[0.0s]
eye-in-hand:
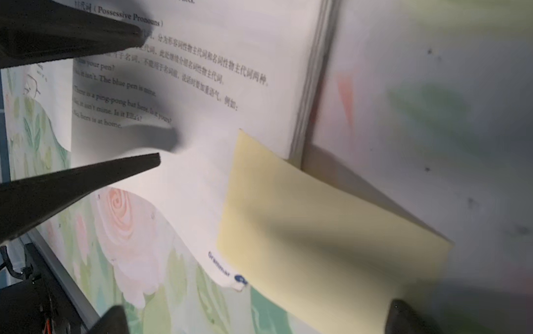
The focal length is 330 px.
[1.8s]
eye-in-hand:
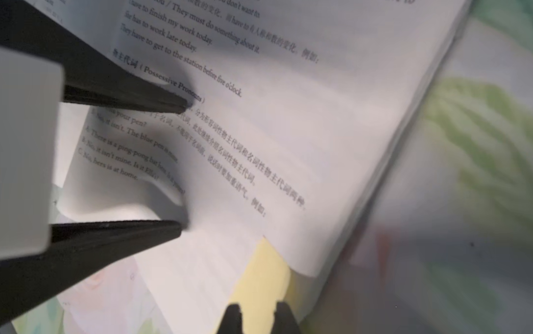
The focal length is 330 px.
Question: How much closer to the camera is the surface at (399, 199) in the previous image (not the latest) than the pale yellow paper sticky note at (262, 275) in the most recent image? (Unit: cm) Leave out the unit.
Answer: 3.9

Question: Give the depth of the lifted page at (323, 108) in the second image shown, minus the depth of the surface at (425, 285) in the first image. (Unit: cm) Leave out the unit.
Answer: 2.6

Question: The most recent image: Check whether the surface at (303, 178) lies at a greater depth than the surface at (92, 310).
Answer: no

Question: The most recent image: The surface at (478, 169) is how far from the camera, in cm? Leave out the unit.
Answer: 10.1

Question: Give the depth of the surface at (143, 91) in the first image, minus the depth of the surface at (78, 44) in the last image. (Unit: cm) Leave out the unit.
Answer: 4.3

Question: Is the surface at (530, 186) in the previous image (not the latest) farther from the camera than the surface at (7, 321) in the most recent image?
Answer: no

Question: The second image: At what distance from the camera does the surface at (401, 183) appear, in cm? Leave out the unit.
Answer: 11.2

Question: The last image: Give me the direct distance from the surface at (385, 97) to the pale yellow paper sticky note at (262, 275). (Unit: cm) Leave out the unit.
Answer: 7.8

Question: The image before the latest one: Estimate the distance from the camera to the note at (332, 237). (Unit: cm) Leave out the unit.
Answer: 11.4

